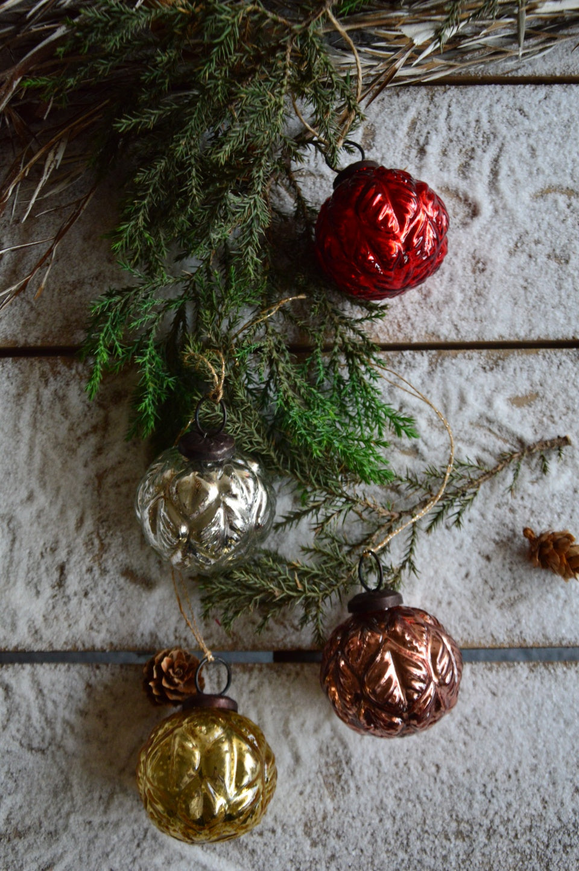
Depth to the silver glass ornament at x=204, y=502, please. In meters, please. 0.433 m
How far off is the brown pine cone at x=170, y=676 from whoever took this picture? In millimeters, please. 468 mm
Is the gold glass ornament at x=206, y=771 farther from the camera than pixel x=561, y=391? No
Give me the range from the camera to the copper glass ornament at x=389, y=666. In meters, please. 0.418 m
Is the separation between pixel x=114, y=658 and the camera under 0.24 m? No
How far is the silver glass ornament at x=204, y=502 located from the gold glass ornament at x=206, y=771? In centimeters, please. 13.9 cm
